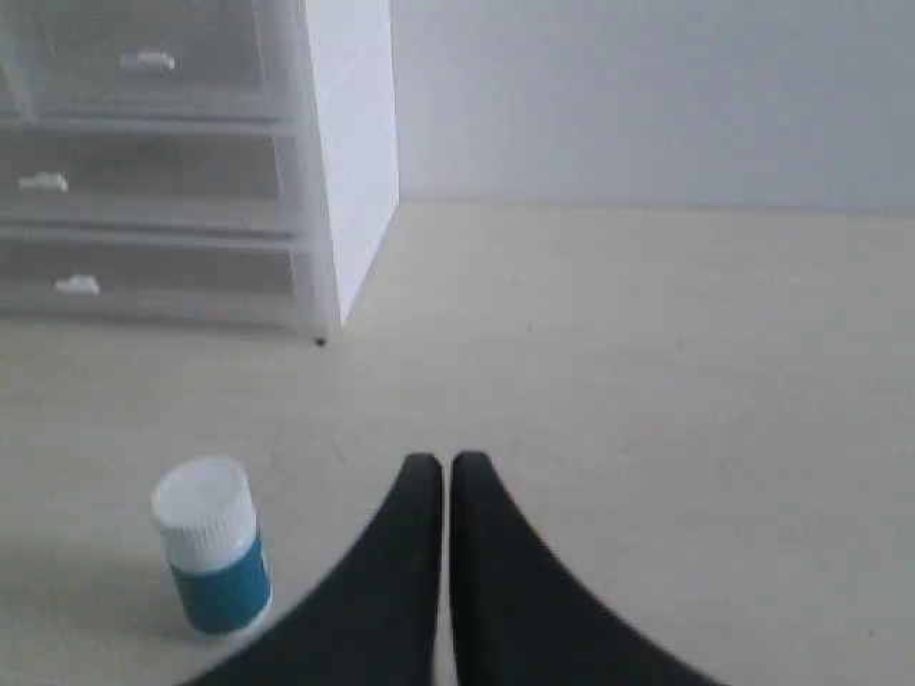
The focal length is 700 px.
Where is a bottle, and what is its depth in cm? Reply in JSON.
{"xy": [215, 546], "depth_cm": 27.3}
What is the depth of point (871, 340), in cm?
47.6
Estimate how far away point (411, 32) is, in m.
0.597
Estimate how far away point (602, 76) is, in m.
0.598
